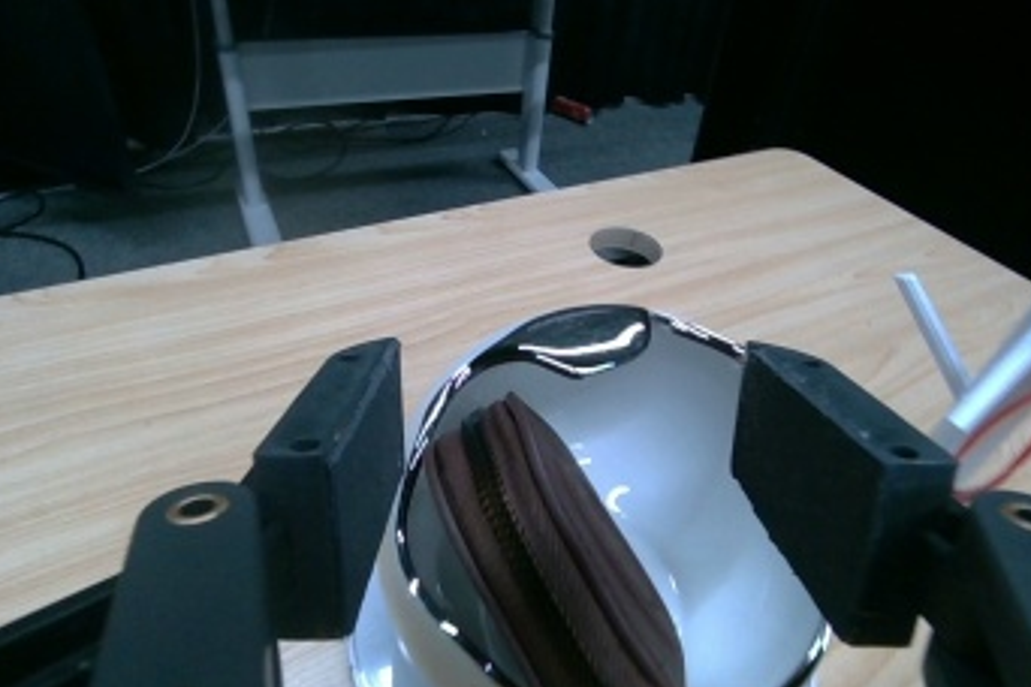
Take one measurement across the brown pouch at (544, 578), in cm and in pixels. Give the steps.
True size ≈ 3.1 cm
Edges: (491, 605), (623, 539)
Size in the image = sqrt((623 - 491)^2 + (605 - 539)^2) = 148 px
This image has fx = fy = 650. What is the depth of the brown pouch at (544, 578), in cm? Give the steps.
Distance from the camera = focal length * true size / size in the image = 650 * 3.1 / 148 = 13.6 cm
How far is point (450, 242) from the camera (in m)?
0.432
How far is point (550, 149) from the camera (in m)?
2.099
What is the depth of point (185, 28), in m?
1.485
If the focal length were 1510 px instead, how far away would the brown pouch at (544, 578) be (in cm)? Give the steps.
Distance from the camera = focal length * true size / size in the image = 1510 * 3.1 / 148 = 31.6 cm
